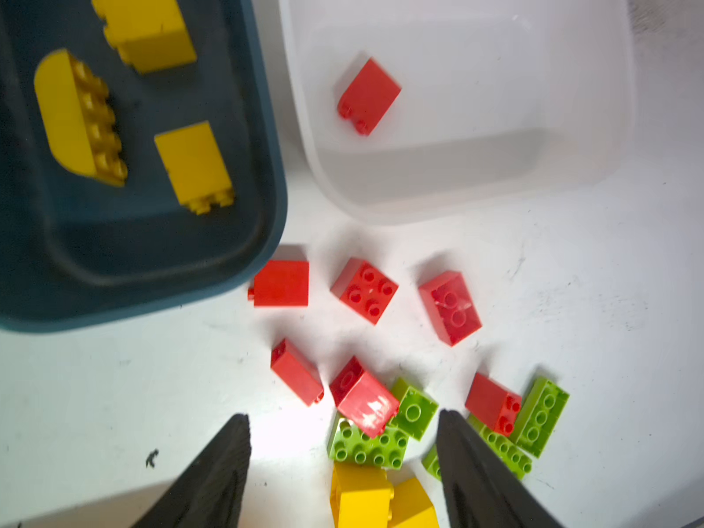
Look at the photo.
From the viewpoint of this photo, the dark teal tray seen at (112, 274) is 196 millimetres away.
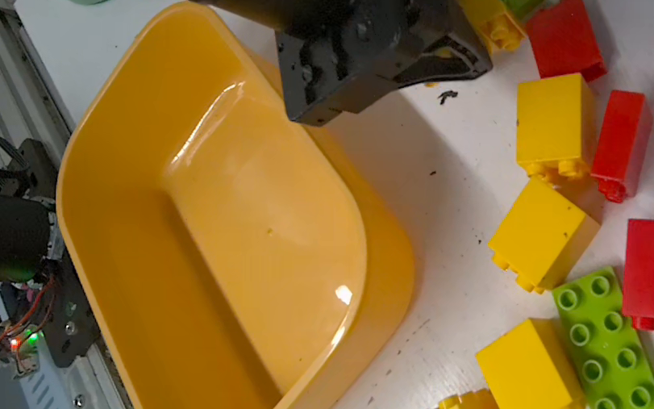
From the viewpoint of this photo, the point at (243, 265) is 383 millimetres away.
